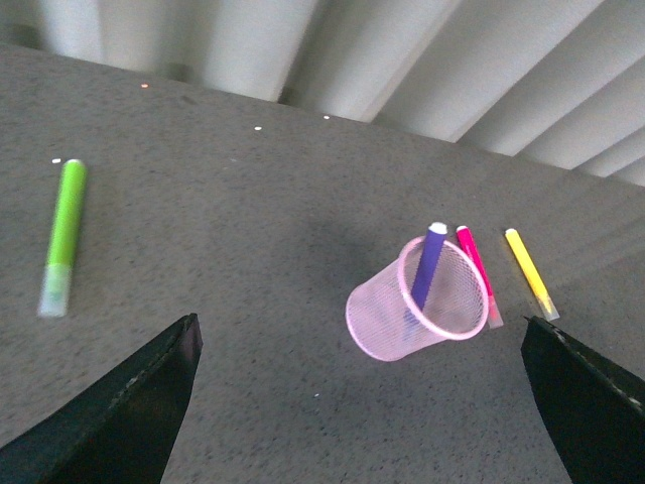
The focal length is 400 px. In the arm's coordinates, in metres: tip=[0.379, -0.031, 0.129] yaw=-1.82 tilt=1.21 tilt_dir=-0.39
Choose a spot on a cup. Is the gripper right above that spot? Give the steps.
Cup: pixel (404, 312)
Where the gripper would land: (200, 471)
Offset right in the picture ≈ 0.120 m
Offset up in the picture ≈ 0.106 m
Picture right, in the arm's axes = (cos(yaw), sin(yaw)) = (cos(-1.82), sin(-1.82)) = (-0.247, -0.969)
Picture up, in the arm's axes = (-sin(yaw), cos(yaw)) = (0.969, -0.247)
Move = offset right × picture right + offset up × picture up = 0.120 × (-0.247, -0.969) + 0.106 × (0.969, -0.247) = (0.073, -0.142) m
Target = tip + move = (0.379, -0.031) + (0.073, -0.142) = (0.452, -0.173) m
Distance to move = √(0.073² + (-0.142)²) = 0.160 m
Lined up (within 0.02 m)? 0.160 ≥ 0.02, so no
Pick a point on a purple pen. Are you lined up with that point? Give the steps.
Purple pen: pixel (427, 264)
Where the gripper would land: (200, 471)
Offset right in the picture ≈ 0.144 m
Offset up in the picture ≈ 0.153 m
Picture right, in the arm's axes = (cos(yaw), sin(yaw)) = (cos(-1.82), sin(-1.82)) = (-0.247, -0.969)
Picture up, in the arm's axes = (-sin(yaw), cos(yaw)) = (0.969, -0.247)
Move = offset right × picture right + offset up × picture up = 0.144 × (-0.247, -0.969) + 0.153 × (0.969, -0.247) = (0.113, -0.177) m
Target = tip + move = (0.379, -0.031) + (0.113, -0.177) = (0.492, -0.208) m
Distance to move = √(0.113² + (-0.177)²) = 0.210 m
Lined up (within 0.02 m)? 0.210 ≥ 0.02, so no
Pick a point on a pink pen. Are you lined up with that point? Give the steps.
Pink pen: pixel (468, 242)
Where the gripper would land: (200, 471)
Offset right in the picture ≈ 0.276 m
Offset up in the picture ≈ 0.273 m
Picture right, in the arm's axes = (cos(yaw), sin(yaw)) = (cos(-1.82), sin(-1.82)) = (-0.247, -0.969)
Picture up, in the arm's axes = (-sin(yaw), cos(yaw)) = (0.969, -0.247)
Move = offset right × picture right + offset up × picture up = 0.276 × (-0.247, -0.969) + 0.273 × (0.969, -0.247) = (0.196, -0.335) m
Target = tip + move = (0.379, -0.031) + (0.196, -0.335) = (0.575, -0.366) m
Distance to move = √(0.196² + (-0.335)²) = 0.388 m
Lined up (within 0.02 m)? 0.388 ≥ 0.02, so no
